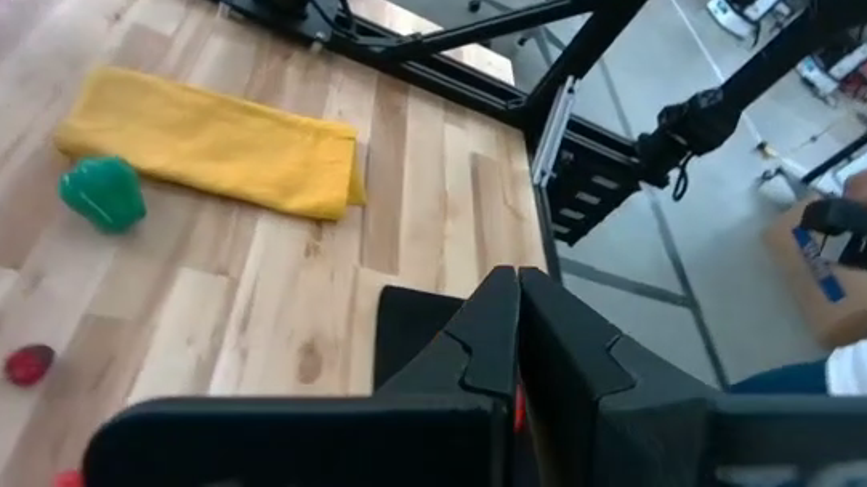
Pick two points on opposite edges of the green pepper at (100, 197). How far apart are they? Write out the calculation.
True size ~ 4.5 cm
Opposite edges: (84, 215), (131, 167)
Size in pixels = sqrt((131 - 84)**2 + (215 - 167)**2) = 67 px
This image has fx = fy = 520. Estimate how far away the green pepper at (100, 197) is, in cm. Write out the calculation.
Depth = focal length * true size / size in pixels = 520 * 4.5 / 67 = 34.9 cm
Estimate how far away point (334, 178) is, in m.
0.51
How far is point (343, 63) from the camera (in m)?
0.66
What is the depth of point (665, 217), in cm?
277.7
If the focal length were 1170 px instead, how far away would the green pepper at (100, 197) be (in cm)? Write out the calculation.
Depth = focal length * true size / size in pixels = 1170 * 4.5 / 67 = 78.6 cm
